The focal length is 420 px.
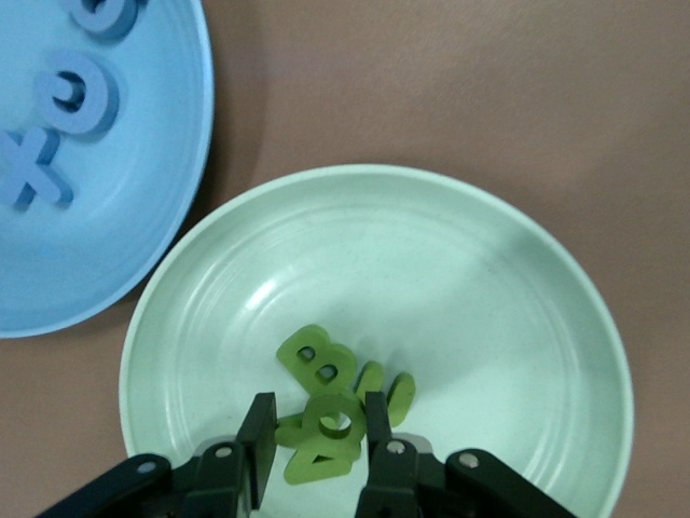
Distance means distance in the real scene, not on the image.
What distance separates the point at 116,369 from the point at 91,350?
0.61 inches

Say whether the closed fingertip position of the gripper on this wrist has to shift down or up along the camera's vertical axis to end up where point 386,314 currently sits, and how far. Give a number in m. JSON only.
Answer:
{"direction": "up", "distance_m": 0.037}

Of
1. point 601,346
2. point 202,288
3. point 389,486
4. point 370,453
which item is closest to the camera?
point 389,486

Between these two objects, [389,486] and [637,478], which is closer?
[389,486]

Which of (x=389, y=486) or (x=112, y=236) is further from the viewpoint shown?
(x=112, y=236)

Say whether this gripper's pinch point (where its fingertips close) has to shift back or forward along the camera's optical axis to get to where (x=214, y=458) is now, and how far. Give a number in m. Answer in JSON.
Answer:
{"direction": "back", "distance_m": 0.052}

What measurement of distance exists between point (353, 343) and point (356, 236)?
47mm

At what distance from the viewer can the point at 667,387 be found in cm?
17.7

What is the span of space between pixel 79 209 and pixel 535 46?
20.3cm

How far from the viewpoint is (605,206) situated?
168 mm

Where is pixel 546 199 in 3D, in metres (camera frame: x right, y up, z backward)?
(0.081, 0.025, -0.169)

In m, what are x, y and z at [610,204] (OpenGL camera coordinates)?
(0.106, 0.023, -0.167)

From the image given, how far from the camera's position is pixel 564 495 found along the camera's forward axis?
0.548 ft

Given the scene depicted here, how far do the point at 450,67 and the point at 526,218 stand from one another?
2.73 inches

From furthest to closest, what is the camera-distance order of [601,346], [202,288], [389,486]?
[202,288], [601,346], [389,486]

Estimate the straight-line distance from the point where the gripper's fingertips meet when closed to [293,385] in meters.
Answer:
0.029

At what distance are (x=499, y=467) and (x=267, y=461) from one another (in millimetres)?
75

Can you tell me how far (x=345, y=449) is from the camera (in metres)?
0.159

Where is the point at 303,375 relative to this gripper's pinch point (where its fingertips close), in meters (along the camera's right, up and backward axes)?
(-0.008, 0.012, -0.012)

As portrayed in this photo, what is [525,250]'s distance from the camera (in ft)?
0.510

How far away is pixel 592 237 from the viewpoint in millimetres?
170

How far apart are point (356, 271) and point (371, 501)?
10.1 centimetres

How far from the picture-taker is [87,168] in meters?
0.180

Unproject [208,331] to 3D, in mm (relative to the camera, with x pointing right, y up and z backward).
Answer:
(-62, -32, -185)

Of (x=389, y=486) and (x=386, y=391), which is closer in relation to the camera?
(x=389, y=486)

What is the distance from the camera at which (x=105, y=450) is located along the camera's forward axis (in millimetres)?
208

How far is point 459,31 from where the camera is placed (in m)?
0.163
